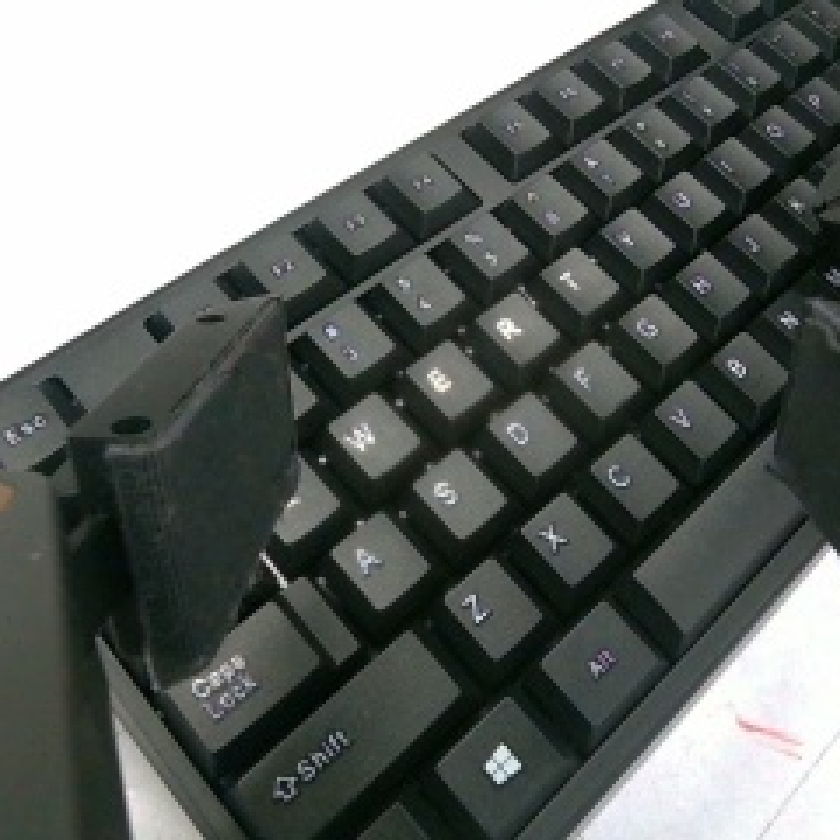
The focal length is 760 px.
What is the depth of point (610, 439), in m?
0.15
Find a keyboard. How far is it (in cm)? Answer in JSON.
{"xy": [544, 540], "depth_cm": 13.8}
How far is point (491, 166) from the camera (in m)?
0.18
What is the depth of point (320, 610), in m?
0.13
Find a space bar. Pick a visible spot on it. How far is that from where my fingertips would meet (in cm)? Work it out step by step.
Where the fingertips would meet: pixel (520, 387), depth ≈ 10.8 cm
Space bar: pixel (694, 572), depth ≈ 14.1 cm
Ahead = object depth − fingertip depth = 14.1 − 10.8 = 3.3 cm
Right of the fingertips ≈ 3.4 cm
Down from the fingertips ≈ 3.3 cm
Straight-line distance = √(ahead² + right² + down²) = √(3.3² + 3.4² + 3.3²) = 5.8 cm
